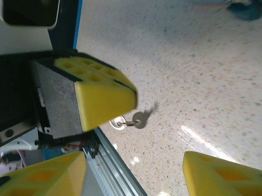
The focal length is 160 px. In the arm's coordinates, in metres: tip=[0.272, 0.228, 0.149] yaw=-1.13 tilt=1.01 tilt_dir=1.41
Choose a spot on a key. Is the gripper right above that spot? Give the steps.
Key: pixel (139, 119)
Spot straight below the gripper: (234, 132)
Offset right in the image ~ -0.169 m
Offset up in the image ~ 0.005 m
Image right, in the arm's axes = (cos(yaw), sin(yaw)) = (cos(-1.13), sin(-1.13)) = (0.427, -0.904)
Image up, in the arm's axes = (-sin(yaw), cos(yaw)) = (0.904, 0.427)
Move = offset right * image right + offset up * image up = -0.169 * (0.427, -0.904) + 0.005 * (0.904, 0.427) = (-0.068, 0.155) m
Target = tip + move = (0.272, 0.228) + (-0.068, 0.155) = (0.204, 0.383) m
Distance to move = sqrt((-0.068)**2 + 0.155**2) = 0.169 m
Lined up (within 0.02 m)? 0.169 >= 0.02, so no
